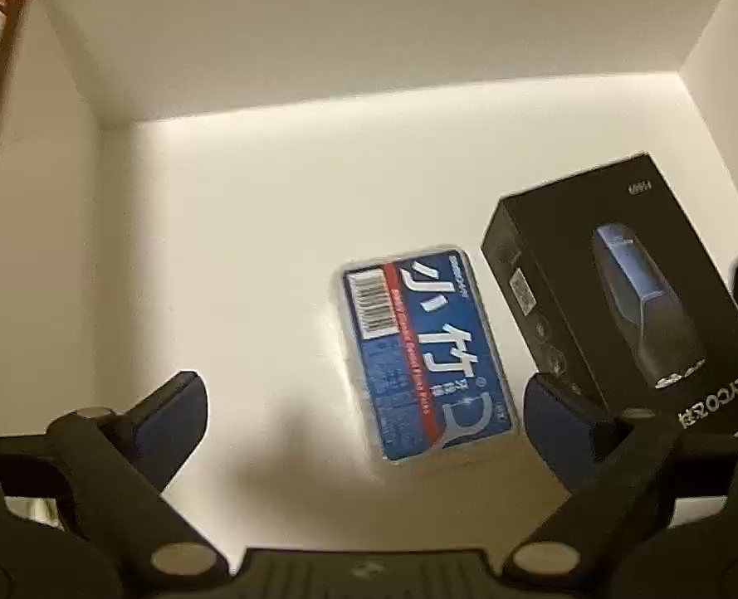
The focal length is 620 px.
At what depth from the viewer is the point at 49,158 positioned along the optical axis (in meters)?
0.21

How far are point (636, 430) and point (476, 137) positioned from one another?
23.0cm

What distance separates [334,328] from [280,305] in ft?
0.08

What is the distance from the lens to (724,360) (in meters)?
0.21

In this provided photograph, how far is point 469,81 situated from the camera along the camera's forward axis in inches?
12.11

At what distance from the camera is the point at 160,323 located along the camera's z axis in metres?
0.26

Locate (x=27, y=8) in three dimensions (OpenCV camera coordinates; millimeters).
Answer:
(-129, -106, 188)

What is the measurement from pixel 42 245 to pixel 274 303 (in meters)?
0.10

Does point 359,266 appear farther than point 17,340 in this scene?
Yes

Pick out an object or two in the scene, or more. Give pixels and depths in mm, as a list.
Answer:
- big white-lined box (383,38): 268 mm
- black shaver box (628,295): 223 mm

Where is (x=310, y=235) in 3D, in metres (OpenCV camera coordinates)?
(-0.026, -0.029, 0.276)

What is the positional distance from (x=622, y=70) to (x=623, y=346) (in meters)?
0.18

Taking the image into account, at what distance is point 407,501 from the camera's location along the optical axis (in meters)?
0.24

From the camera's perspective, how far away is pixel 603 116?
0.31 metres

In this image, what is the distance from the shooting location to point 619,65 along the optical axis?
1.028ft

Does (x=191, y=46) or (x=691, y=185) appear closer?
(x=191, y=46)

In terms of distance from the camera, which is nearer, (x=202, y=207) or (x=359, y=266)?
(x=359, y=266)

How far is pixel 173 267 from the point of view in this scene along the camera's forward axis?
0.872 feet
